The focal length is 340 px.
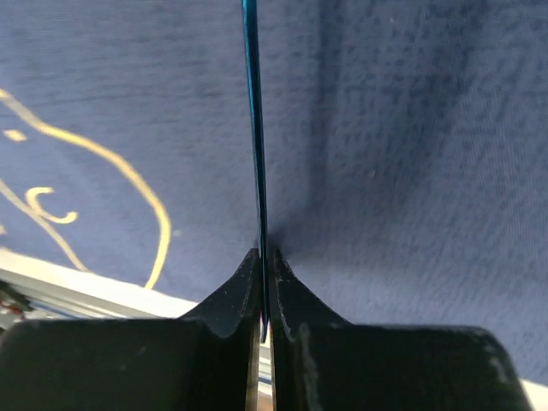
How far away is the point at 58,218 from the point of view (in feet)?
0.65

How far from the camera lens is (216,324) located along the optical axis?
2.76 inches

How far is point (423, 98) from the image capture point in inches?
2.95

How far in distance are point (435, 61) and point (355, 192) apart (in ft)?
0.14

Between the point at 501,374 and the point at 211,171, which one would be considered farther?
the point at 211,171

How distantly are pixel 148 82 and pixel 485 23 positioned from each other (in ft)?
0.28

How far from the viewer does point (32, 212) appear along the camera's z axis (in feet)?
0.67

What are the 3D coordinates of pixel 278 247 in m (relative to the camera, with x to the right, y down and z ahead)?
(0.002, 0.016, 0.141)

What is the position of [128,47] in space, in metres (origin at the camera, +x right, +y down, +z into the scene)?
(-0.040, -0.044, 0.090)

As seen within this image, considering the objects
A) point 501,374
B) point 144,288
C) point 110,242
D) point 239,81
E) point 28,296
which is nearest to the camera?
point 501,374

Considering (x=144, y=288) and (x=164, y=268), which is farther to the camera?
(x=144, y=288)

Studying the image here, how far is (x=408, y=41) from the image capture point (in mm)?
67

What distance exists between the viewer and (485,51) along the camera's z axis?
64 mm

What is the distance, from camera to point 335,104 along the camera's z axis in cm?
8.3

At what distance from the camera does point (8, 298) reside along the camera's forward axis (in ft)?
1.40

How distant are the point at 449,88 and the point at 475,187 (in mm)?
30

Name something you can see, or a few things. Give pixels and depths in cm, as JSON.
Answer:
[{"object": "thin blue utensil", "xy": [254, 129], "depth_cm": 9.7}]

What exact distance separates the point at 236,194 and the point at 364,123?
5.6 centimetres
